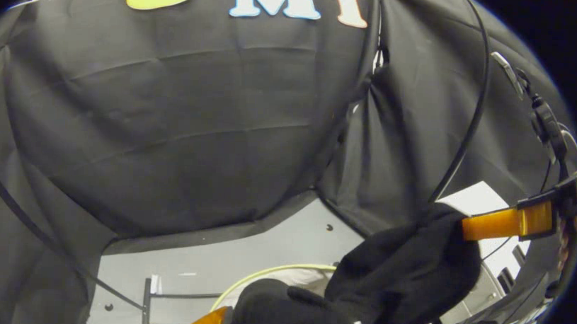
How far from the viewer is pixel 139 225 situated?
0.85 m

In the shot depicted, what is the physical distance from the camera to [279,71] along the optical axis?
783 millimetres

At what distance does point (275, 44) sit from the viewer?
2.360 feet

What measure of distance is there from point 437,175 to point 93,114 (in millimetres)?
1495

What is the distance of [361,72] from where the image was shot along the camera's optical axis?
104.9cm

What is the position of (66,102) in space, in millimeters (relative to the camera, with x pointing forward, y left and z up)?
(473, 737, 291)

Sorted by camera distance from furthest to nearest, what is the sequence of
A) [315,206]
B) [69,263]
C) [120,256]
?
[315,206], [120,256], [69,263]

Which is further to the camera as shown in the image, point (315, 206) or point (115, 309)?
point (315, 206)

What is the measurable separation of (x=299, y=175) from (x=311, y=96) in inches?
16.82

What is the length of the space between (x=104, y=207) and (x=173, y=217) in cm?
34.0

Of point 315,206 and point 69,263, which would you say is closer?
point 69,263

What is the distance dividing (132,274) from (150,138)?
0.72 m

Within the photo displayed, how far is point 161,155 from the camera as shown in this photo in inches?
29.44

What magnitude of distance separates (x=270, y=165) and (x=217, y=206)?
317 mm

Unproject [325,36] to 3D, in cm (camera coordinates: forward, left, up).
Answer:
(80.4, -18.0, 60.2)

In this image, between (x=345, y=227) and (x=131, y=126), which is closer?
(x=131, y=126)

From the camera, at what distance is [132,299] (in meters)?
0.61

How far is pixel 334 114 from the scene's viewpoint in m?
1.01

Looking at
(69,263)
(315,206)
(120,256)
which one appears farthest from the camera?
(315,206)

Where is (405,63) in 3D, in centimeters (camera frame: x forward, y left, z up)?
(93.3, -61.4, 58.8)

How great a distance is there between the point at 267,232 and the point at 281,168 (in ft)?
1.19

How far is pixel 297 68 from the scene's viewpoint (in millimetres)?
805

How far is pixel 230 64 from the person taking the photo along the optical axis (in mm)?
700
